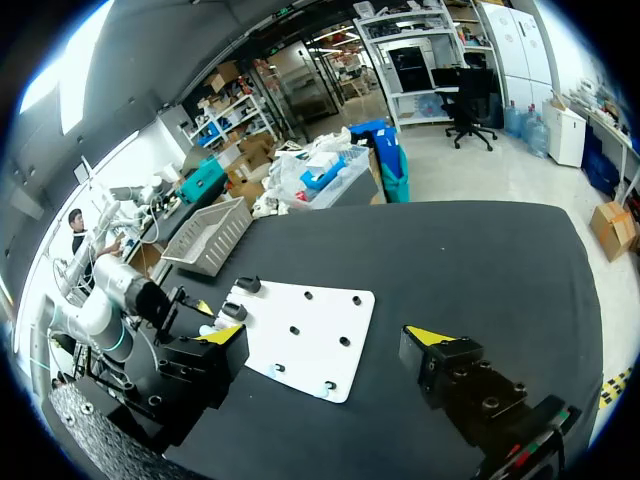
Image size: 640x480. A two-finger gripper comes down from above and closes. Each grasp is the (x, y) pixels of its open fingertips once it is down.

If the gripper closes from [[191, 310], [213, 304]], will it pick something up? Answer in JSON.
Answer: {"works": true}

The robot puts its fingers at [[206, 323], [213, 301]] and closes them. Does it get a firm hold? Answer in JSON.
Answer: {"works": true}

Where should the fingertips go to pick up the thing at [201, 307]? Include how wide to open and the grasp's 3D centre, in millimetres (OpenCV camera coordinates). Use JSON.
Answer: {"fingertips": [[197, 318], [206, 299]], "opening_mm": 42, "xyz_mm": [-237, 112, 347]}

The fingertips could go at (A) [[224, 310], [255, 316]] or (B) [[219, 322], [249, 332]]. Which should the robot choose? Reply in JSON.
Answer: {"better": "A", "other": "misses"}

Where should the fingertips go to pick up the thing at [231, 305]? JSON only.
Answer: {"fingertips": [[233, 325], [243, 302]]}

